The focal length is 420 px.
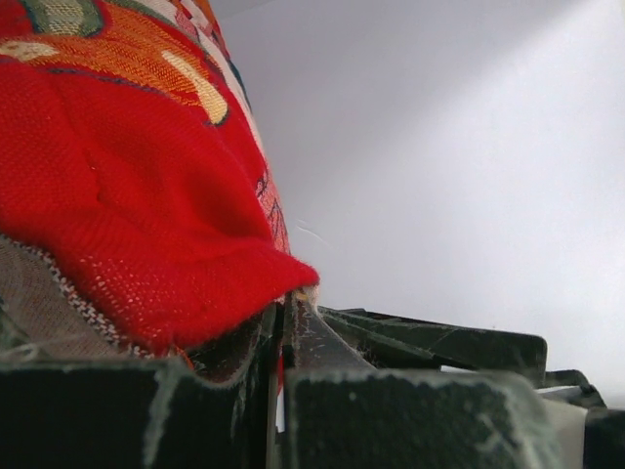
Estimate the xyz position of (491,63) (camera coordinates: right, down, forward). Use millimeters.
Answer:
(339, -322, 803)

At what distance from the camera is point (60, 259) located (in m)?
0.10

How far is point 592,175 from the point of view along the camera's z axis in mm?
802

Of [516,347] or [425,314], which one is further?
[425,314]

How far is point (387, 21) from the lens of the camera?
0.82m

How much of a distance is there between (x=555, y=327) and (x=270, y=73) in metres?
0.75

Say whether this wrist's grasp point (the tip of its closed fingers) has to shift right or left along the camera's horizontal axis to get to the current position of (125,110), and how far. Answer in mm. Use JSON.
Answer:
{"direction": "left", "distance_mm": 51}

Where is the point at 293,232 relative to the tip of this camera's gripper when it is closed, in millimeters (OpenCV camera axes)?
(-28, -23, 680)

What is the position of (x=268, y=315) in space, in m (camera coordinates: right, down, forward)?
(-0.011, 0.020, 0.107)

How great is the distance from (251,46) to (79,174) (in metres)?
0.82

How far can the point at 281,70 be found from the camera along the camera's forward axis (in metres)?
0.84

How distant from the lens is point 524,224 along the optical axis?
2.635 feet

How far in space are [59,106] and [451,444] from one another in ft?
0.44

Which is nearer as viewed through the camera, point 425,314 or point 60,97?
point 60,97

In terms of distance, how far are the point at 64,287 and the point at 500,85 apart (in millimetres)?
867

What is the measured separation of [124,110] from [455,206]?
74.7 centimetres

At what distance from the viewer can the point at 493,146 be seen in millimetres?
801

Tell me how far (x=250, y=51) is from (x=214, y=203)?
0.79 m

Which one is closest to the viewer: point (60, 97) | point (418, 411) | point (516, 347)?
point (418, 411)

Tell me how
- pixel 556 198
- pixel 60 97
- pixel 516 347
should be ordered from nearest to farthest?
pixel 60 97
pixel 516 347
pixel 556 198

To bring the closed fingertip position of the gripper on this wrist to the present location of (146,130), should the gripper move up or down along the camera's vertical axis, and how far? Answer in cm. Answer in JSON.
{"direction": "up", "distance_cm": 5.2}

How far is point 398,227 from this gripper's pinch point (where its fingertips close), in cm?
68.4

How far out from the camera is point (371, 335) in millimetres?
194

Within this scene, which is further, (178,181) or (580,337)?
(580,337)

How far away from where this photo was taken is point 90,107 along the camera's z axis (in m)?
0.13

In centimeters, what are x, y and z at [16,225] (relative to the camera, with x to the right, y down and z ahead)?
(-7.3, -0.2, 10.1)

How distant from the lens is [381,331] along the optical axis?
199mm
